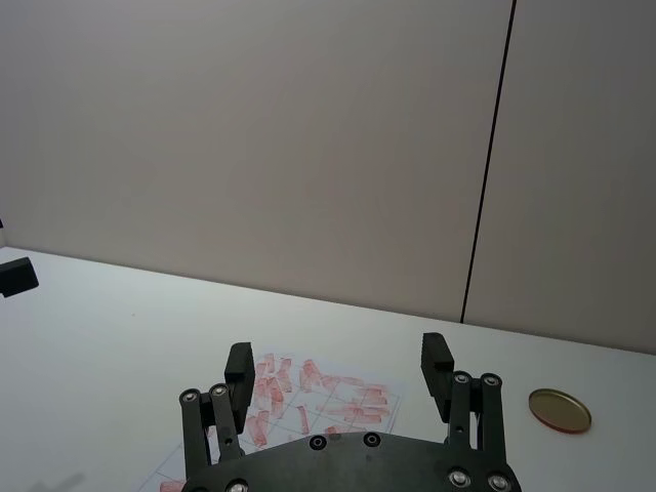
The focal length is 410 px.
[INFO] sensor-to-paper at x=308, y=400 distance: 47.8 centimeters.
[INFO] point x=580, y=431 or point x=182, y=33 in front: Point x=580, y=431.
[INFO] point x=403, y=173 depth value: 58.2 centimeters.
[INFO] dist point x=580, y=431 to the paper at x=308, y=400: 30.1 centimeters.
